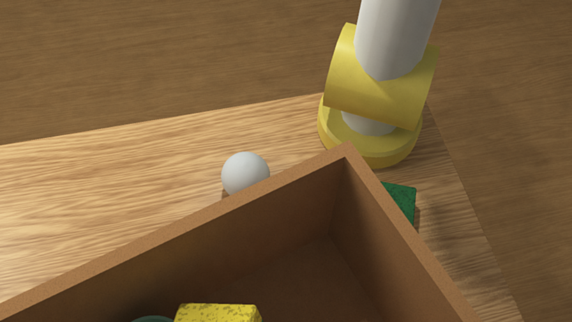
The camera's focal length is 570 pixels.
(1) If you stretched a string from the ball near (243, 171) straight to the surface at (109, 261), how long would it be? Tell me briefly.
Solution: Roughly 213mm.
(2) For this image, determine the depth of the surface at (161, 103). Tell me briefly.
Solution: The depth is 1560mm.
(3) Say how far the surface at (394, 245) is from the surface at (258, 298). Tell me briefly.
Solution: Somewhere around 186mm.
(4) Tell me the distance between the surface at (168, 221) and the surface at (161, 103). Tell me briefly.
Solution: It's about 959mm.
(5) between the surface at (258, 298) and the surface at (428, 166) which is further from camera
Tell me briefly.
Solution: The surface at (428, 166) is deeper.
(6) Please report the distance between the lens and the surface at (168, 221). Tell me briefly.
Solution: I'd say 651mm.
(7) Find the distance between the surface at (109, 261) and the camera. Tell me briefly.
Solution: The camera is 446mm from the surface at (109, 261).
